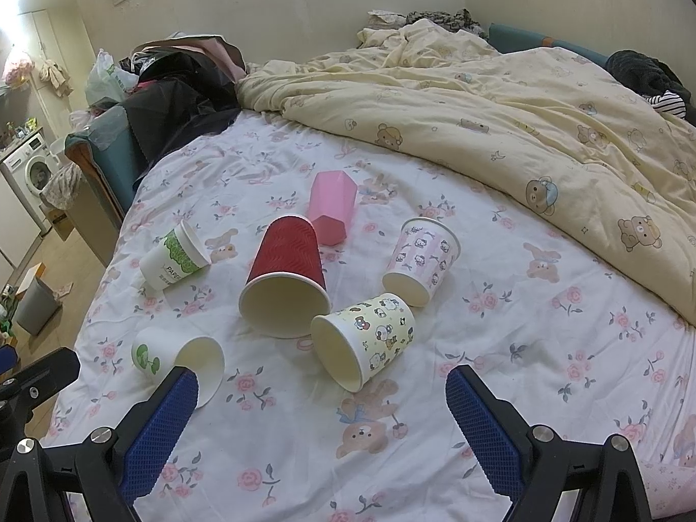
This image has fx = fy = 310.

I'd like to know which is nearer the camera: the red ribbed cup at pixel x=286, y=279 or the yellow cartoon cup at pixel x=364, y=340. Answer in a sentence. Looking at the red ribbed cup at pixel x=286, y=279 and the yellow cartoon cup at pixel x=364, y=340, the camera sits closer to the yellow cartoon cup.
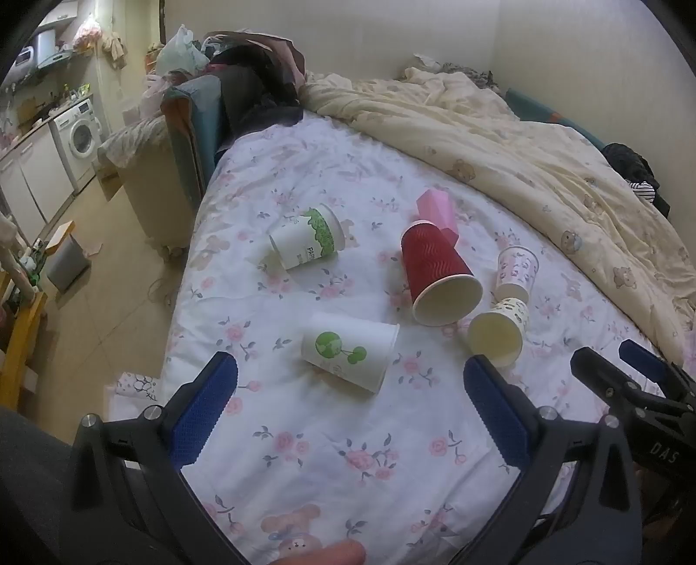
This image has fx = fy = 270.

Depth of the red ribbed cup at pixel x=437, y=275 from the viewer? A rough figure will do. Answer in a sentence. The red ribbed cup at pixel x=437, y=275 lies at roughly 27 centimetres from the camera.
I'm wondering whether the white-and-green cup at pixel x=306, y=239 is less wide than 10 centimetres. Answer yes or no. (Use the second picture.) yes
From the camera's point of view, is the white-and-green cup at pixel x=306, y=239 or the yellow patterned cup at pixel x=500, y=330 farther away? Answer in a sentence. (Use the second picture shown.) Of the pair the yellow patterned cup at pixel x=500, y=330 and the white-and-green cup at pixel x=306, y=239, the one farther out is the white-and-green cup.
